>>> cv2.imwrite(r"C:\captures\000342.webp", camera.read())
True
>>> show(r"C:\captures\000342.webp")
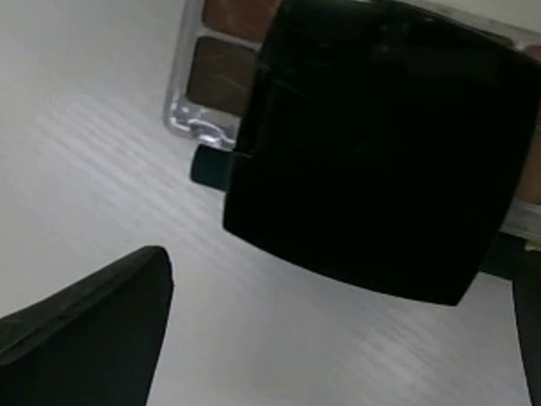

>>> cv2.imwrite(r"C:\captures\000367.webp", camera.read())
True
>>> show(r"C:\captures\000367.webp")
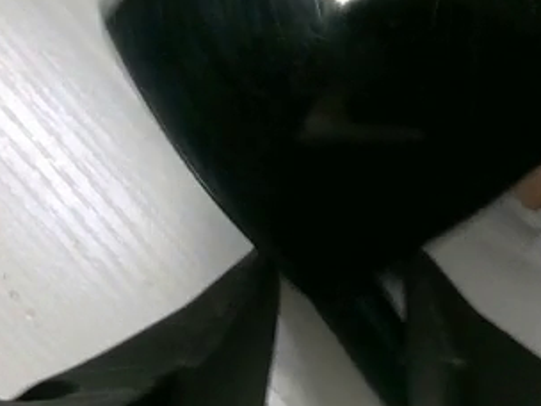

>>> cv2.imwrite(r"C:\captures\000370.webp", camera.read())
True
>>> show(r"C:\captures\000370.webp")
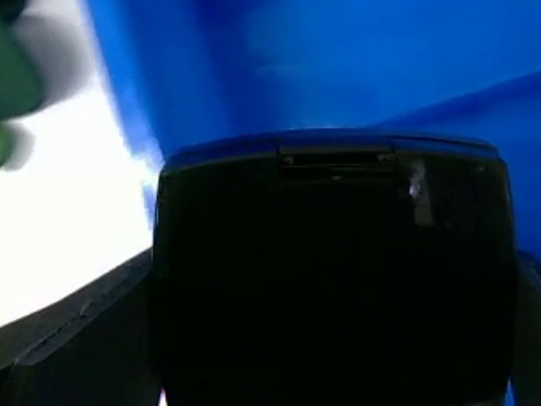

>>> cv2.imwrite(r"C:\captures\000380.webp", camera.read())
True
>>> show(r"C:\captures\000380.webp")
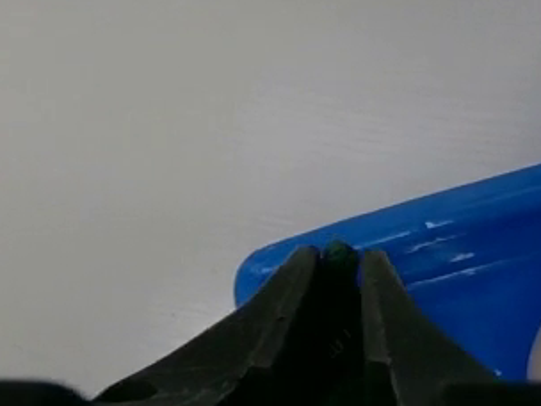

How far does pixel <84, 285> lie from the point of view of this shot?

About 37.9 centimetres

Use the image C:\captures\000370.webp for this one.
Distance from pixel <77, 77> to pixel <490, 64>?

About 16.9 centimetres

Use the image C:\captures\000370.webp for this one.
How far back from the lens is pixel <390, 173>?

About 12.2 centimetres

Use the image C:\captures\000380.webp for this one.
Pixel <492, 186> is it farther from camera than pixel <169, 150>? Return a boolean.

False

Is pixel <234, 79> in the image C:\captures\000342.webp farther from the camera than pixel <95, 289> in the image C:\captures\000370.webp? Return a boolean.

True

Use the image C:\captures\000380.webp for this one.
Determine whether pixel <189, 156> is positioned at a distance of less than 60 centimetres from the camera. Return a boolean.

True

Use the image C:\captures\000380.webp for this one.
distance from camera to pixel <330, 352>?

About 13.4 centimetres

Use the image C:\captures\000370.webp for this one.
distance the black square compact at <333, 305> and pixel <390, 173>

About 2.6 centimetres

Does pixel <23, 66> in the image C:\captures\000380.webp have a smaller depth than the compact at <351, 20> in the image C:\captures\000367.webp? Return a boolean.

False

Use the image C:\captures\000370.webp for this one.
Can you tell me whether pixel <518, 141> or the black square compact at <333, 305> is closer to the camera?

The black square compact at <333, 305>

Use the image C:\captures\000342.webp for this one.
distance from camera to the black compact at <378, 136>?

About 16.2 centimetres

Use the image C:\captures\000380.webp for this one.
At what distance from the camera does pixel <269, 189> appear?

About 33.9 centimetres

